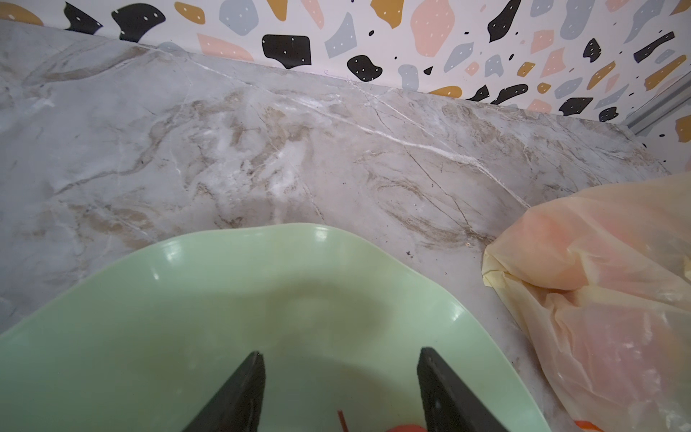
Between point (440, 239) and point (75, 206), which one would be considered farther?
point (440, 239)

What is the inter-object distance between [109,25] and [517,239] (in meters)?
0.423

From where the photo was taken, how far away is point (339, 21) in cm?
27.3

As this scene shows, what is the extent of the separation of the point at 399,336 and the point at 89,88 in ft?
0.961

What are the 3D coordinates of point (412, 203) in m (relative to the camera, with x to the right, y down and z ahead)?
(0.067, -0.018, 0.226)

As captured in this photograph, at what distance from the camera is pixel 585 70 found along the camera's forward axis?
380mm

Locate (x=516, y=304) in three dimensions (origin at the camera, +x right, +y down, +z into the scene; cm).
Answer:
(14.0, 5.9, 19.3)

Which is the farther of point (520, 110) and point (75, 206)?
point (520, 110)

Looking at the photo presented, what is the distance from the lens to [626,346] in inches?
5.16

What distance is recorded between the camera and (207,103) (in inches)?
8.73

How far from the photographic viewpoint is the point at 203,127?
0.207 metres

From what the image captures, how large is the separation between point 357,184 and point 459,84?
0.885ft

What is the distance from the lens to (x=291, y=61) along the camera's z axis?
0.299 metres

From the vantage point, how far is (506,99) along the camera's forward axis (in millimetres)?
398

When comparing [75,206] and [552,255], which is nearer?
[75,206]

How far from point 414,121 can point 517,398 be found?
26.3 centimetres

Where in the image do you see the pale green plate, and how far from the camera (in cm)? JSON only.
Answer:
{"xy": [186, 300], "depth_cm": 10.6}

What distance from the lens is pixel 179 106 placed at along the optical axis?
0.696 ft
